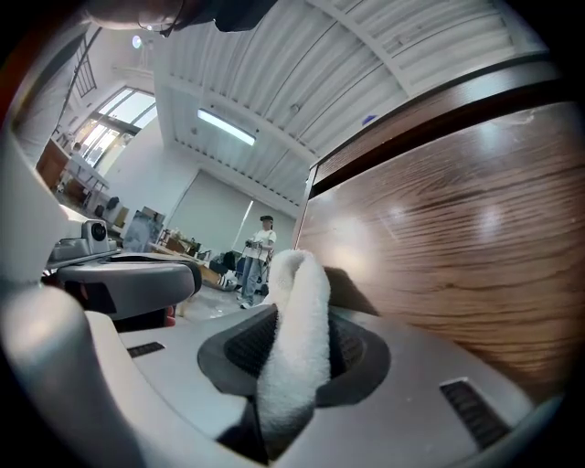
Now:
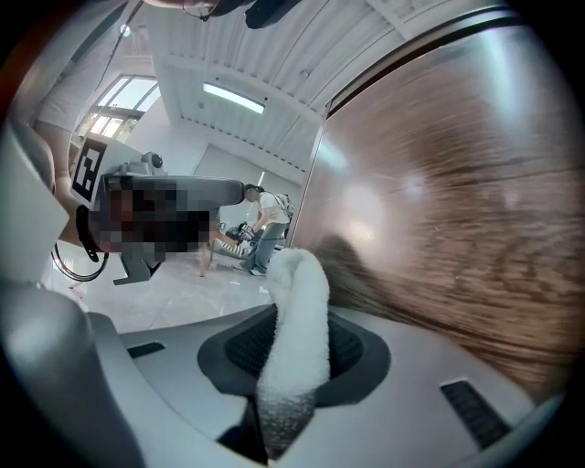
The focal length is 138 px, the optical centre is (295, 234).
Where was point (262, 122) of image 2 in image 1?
[253, 153]
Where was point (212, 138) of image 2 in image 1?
[203, 164]
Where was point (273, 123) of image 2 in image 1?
[263, 155]
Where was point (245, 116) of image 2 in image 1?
[236, 146]
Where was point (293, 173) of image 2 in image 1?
[282, 203]
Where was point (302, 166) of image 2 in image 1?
[289, 197]
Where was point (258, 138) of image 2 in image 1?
[248, 168]
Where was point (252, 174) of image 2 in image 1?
[241, 202]
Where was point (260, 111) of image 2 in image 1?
[251, 142]
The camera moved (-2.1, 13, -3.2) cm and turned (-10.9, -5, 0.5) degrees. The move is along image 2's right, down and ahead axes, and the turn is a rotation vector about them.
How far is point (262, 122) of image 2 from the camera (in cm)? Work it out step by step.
In image 1: (253, 153)
Lens distortion: too large to triangulate
Depth ≈ 265.1 cm
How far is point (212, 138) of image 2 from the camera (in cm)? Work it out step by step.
In image 1: (203, 164)
Lens distortion: too large to triangulate
Depth ≈ 310.5 cm
